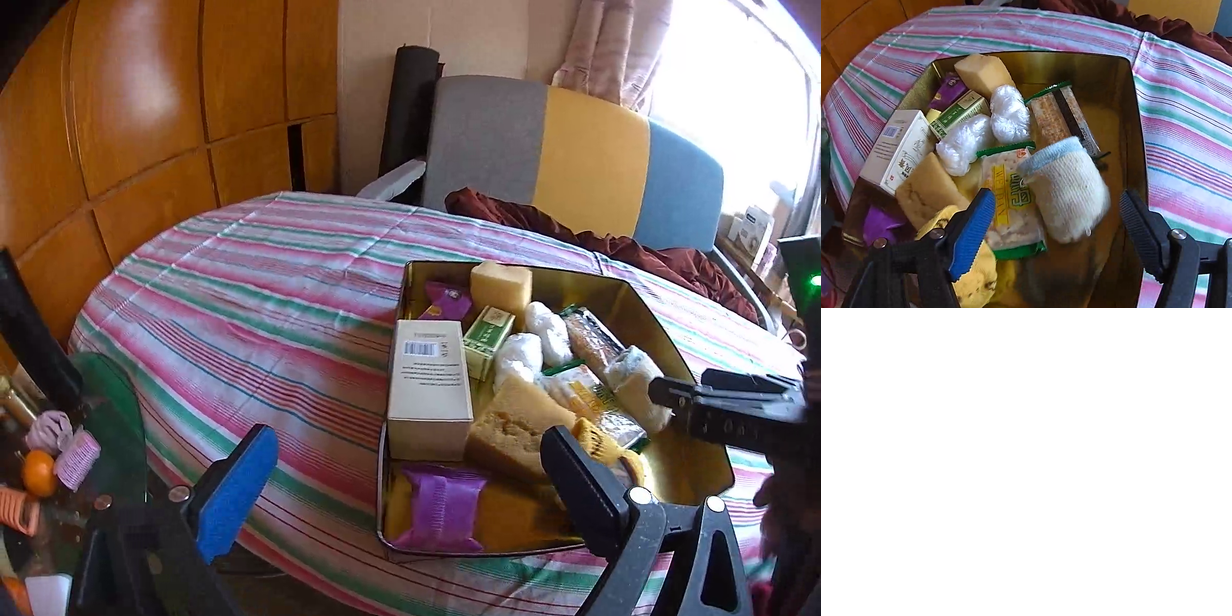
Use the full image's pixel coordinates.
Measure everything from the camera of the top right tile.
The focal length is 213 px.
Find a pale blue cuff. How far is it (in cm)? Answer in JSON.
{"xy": [1060, 153], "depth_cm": 15.8}
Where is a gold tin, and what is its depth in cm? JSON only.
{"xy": [1134, 113], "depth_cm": 18.5}
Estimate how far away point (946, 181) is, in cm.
16.8
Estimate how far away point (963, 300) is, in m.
0.10
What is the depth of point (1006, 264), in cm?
15.9
